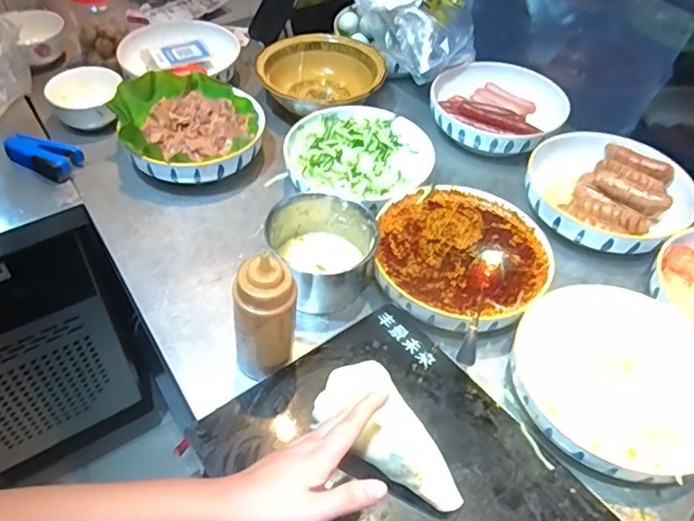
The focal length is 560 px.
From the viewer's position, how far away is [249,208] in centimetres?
86.0

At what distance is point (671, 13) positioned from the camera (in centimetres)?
133.2

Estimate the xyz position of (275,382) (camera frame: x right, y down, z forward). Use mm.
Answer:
(-81, 137, 631)

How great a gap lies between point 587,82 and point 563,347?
686 mm

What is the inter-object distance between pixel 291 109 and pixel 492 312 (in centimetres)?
51.4

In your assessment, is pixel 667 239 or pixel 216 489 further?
pixel 667 239

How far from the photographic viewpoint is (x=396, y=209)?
2.599 ft

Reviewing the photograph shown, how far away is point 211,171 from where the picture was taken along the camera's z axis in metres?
0.82

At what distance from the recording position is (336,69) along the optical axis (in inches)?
42.71

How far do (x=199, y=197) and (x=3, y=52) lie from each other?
0.44 meters

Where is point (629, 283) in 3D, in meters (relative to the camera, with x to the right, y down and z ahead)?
(0.386, 0.031, 0.814)

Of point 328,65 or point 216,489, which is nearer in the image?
point 216,489

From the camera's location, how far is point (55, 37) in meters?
1.05

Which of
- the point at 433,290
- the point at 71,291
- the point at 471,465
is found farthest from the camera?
the point at 71,291

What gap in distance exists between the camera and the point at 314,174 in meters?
0.87

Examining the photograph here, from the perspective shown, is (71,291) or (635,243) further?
(71,291)

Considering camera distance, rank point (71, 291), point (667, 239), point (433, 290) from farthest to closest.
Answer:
1. point (71, 291)
2. point (667, 239)
3. point (433, 290)

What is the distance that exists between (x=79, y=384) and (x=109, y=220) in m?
0.48

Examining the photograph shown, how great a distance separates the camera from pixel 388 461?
539 millimetres

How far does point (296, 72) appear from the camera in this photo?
42.04 inches

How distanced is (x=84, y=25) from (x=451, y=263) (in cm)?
79.6

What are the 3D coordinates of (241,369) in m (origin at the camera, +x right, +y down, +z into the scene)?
(-0.122, 0.126, 0.646)

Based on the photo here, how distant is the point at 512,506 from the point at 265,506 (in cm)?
28.3
